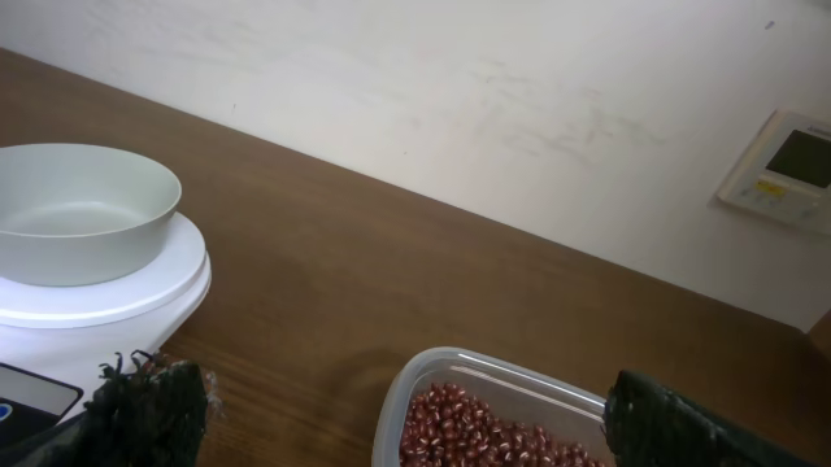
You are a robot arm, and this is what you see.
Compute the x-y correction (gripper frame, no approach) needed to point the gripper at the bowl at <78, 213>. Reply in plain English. Go 24.7 cm to the left and 4.3 cm down.
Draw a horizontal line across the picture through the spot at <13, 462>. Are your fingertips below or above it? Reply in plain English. In the picture, the fingertips are above the spot at <13, 462>.
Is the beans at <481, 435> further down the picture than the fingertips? Yes.
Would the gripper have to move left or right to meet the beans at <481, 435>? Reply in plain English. Right!
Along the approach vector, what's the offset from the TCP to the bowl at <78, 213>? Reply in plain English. Around 21.2 cm to go.
